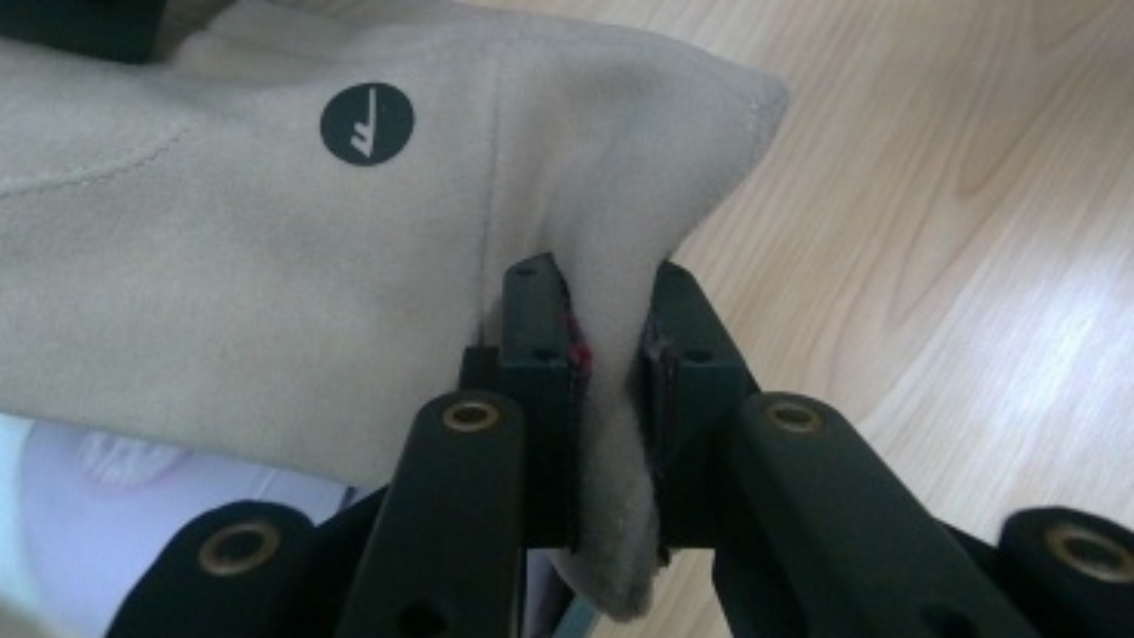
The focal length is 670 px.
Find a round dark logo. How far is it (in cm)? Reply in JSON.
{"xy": [368, 118], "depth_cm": 11.7}
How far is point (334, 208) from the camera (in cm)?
10.7
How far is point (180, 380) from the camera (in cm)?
9.6
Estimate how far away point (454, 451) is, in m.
0.064
